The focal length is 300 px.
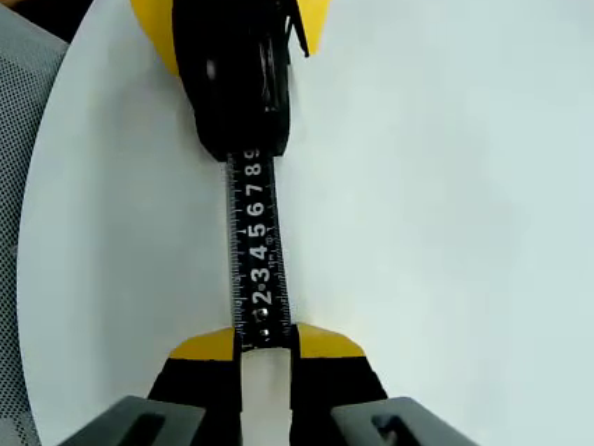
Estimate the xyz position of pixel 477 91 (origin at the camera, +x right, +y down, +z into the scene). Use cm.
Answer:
(12.8, -8.6, 16.2)

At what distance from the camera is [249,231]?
131 mm

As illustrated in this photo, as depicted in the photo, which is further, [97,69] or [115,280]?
[97,69]

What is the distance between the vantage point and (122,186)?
0.149 metres

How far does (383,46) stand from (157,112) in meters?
0.158

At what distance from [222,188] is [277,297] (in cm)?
6.3

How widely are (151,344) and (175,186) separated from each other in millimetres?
86

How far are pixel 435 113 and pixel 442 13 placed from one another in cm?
11.9

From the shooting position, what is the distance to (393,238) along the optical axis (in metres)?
0.141

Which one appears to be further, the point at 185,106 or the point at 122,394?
the point at 185,106

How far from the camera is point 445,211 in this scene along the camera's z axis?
0.144 m

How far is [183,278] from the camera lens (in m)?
0.138

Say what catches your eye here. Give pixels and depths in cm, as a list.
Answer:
- case (234, 55): 9.6 cm
- blade (259, 243): 13.0 cm

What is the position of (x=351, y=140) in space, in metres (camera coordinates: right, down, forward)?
(0.030, -0.044, 0.154)

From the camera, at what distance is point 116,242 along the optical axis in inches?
5.58

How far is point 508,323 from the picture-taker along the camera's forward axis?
0.424ft

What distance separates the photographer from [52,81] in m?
0.185

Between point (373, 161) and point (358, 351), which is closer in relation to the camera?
point (358, 351)
